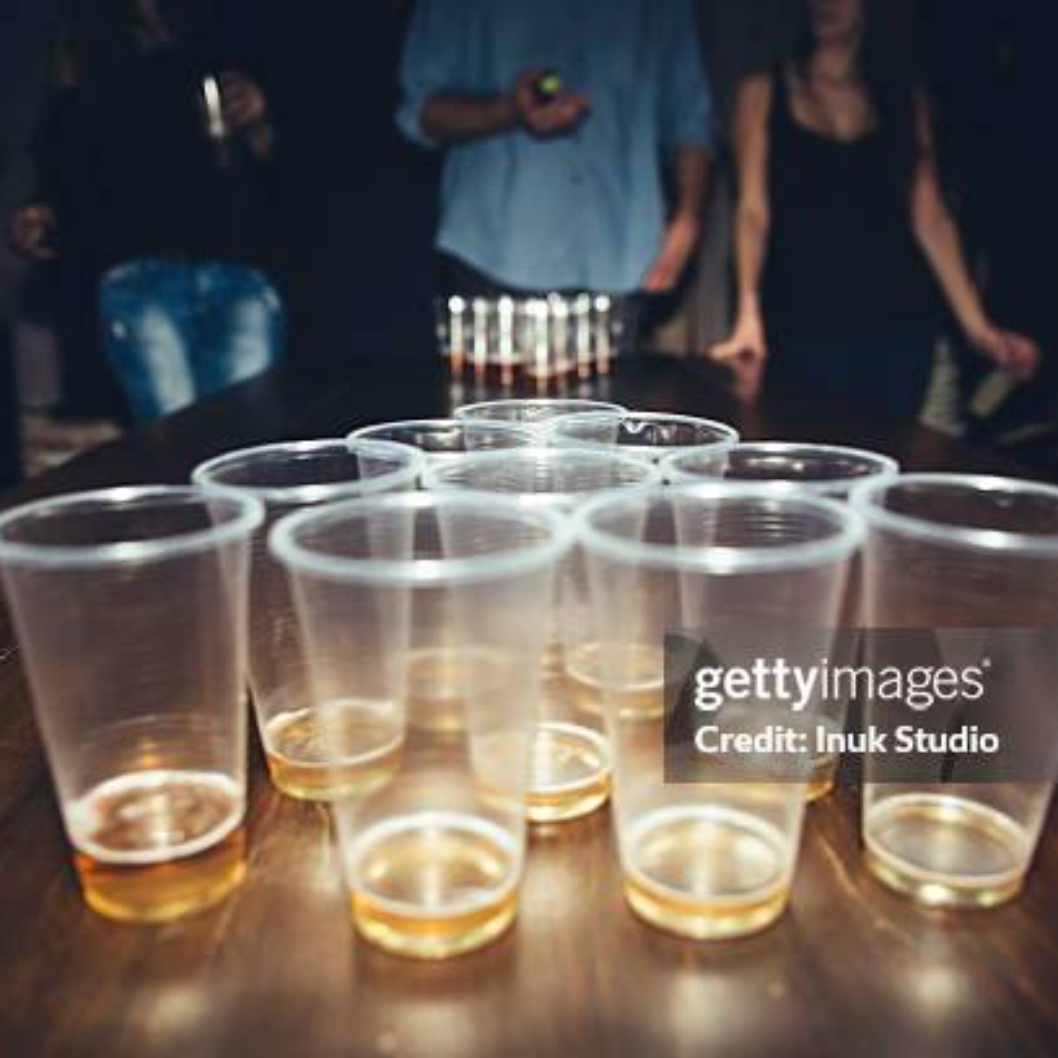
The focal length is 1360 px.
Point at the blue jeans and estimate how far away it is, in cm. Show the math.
Pixel: (188, 330)
Endpoints: (107, 346), (283, 312)
Size in pixels = sqrt((283 - 107)**2 + (346 - 312)**2) = 179 px
Actual size ~ 32.9 cm
Distance from the camera = focal length * actual size / size in pixels = 1360 * 32.9 / 179 = 250.0 cm
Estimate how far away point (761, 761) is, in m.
0.800
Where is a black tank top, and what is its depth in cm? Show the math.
Pixel: (841, 237)
Endpoints: (781, 76), (864, 333)
Size in pixels = sqrt((864 - 781)**2 + (333 - 76)**2) = 270 px
Actual size ~ 50.7 cm
Distance from the camera = focal length * actual size / size in pixels = 1360 * 50.7 / 270 = 255.4 cm
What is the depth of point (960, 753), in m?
0.821
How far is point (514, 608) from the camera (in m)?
0.744
